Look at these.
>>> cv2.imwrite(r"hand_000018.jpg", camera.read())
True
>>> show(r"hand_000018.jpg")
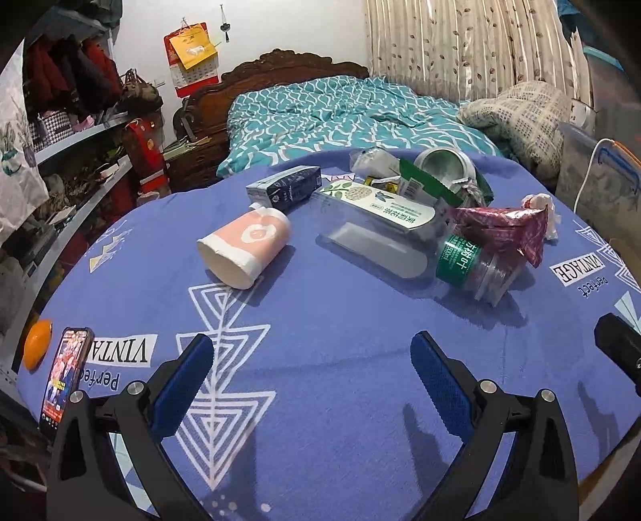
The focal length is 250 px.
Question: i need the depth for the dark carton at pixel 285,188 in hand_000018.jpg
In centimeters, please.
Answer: 33 centimetres

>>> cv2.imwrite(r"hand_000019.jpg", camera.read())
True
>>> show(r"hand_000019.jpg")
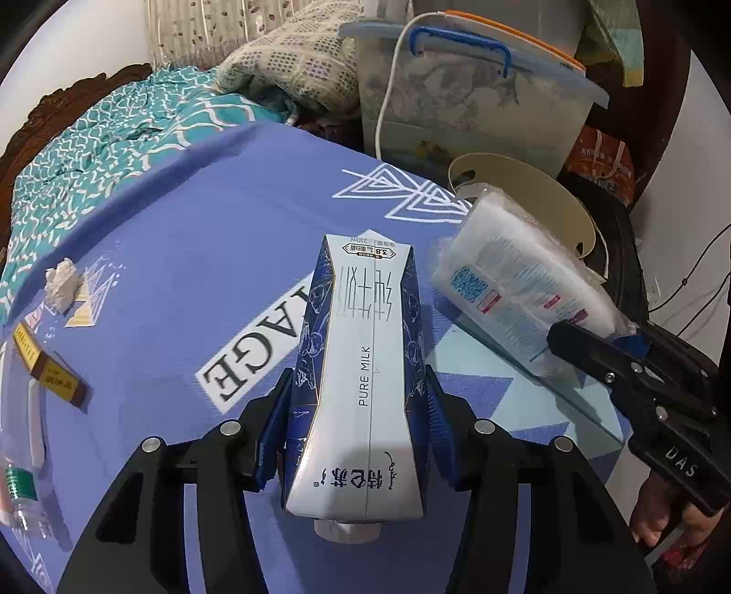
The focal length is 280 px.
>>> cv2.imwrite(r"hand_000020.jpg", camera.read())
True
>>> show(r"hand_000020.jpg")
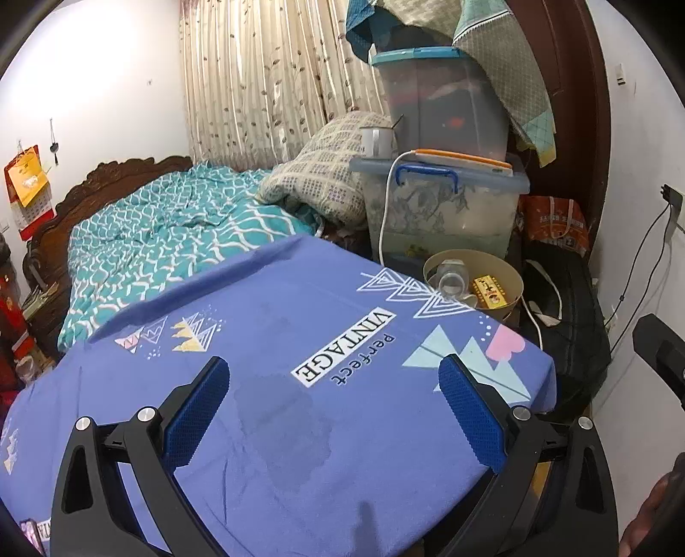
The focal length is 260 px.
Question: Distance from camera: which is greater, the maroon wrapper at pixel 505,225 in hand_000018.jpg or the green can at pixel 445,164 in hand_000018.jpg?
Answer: The green can

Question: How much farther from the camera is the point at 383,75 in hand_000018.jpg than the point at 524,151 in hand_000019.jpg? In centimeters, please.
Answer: 133 centimetres

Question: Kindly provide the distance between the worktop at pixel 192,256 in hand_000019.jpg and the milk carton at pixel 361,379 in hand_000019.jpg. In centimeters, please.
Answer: 21 centimetres

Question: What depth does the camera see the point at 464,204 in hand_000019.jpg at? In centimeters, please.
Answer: 23 centimetres

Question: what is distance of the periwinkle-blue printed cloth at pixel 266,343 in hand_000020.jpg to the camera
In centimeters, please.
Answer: 37 centimetres

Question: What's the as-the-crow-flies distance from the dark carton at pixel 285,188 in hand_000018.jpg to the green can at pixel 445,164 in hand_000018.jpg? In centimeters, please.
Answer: 22 centimetres

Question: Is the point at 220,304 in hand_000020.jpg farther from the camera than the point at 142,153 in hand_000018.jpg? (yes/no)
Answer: No

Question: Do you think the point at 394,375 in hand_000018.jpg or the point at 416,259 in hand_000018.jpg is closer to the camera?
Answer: The point at 394,375 in hand_000018.jpg

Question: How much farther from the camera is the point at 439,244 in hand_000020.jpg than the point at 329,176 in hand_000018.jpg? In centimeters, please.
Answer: 17 centimetres

